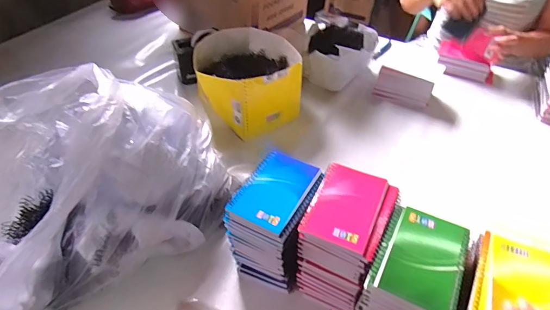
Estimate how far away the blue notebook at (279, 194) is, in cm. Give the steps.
Edges: (293, 158), (249, 227)
Real span ≈ 11.6 cm
Apparent span = √((293 - 249)² + (227 - 158)²) = 82 px
Focal length ≈ 360 px
Depth = focal length × real span / apparent span = 360 × 11.6 / 82 = 50.9 cm
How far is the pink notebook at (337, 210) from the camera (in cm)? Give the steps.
Edges: (350, 167), (323, 243)
Real span ≈ 10.7 cm
Apparent span = √((350 - 323)² + (243 - 167)²) = 81 px
Depth = focal length × real span / apparent span = 360 × 10.7 / 81 = 47.6 cm
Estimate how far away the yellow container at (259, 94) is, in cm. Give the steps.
Edges: (246, 27), (246, 140)
Real span ≈ 26.1 cm
Apparent span = 140 - 27 = 113 px
Depth = focal length × real span / apparent span = 360 × 26.1 / 113 = 83.2 cm
